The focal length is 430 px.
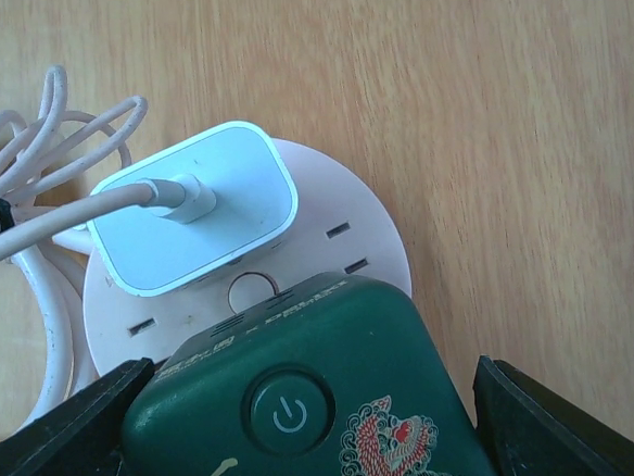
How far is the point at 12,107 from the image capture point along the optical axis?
0.542 ft

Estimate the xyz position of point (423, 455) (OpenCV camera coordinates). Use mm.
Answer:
(18, 37, 73)

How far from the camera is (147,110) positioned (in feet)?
0.527

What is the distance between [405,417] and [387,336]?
1.4 centimetres

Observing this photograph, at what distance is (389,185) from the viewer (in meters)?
0.167

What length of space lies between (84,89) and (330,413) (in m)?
0.161

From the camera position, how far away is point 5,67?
0.167m

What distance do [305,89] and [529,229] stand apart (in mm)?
104

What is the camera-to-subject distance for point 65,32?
0.554ft

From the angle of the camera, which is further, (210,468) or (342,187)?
(342,187)

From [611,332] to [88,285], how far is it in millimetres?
191

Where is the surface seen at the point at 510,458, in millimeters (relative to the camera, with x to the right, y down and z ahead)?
(37, 42, 81)

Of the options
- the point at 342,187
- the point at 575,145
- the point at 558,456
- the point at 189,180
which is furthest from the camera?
the point at 575,145

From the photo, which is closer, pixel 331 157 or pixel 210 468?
pixel 210 468

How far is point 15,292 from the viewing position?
0.519 feet

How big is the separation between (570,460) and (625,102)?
0.555 ft

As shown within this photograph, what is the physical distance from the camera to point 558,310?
6.49 inches

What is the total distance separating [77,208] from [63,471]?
42mm

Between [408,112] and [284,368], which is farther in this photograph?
[408,112]

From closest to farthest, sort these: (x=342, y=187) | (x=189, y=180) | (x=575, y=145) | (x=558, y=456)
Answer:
(x=558, y=456)
(x=189, y=180)
(x=342, y=187)
(x=575, y=145)

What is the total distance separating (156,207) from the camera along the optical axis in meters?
0.087

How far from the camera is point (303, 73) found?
171 mm

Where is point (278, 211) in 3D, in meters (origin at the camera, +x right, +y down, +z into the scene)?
(-0.009, -0.007, 0.105)
